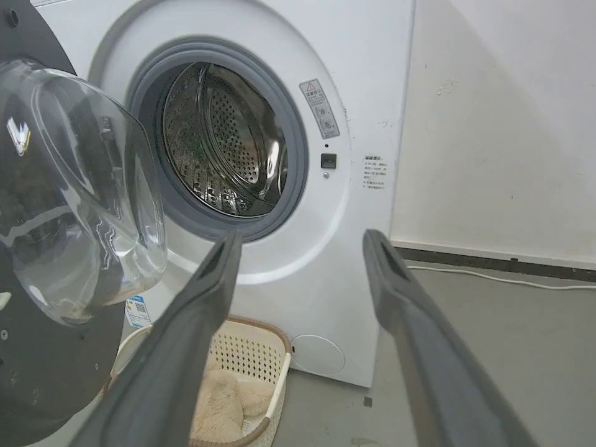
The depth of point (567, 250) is 87.7 cm.
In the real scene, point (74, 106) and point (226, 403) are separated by 48.5 cm, point to point.
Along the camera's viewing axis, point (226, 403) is 51.1 cm out.
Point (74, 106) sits 28.6 cm from the camera.
